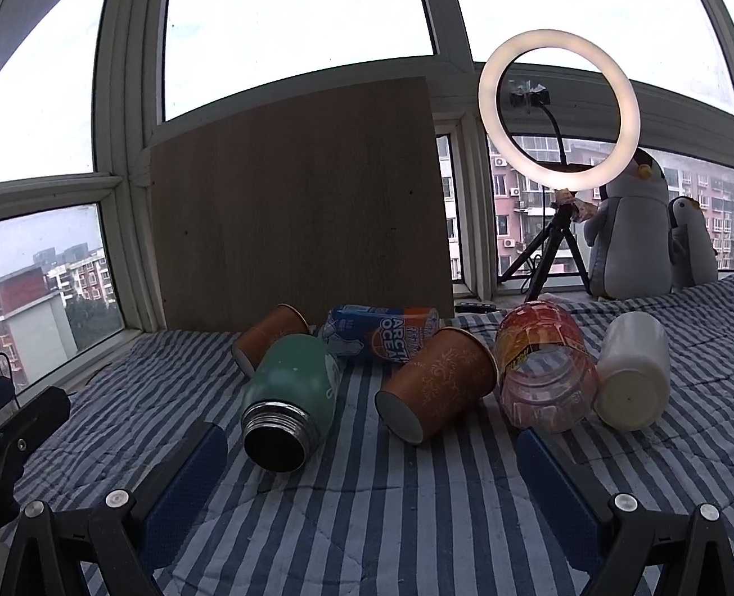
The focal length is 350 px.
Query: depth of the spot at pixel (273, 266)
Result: Approx. 22.6 in
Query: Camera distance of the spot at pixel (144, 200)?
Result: Approx. 25.6 in
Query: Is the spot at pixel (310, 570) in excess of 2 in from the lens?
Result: Yes
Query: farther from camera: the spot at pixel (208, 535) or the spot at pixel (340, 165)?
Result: The spot at pixel (340, 165)
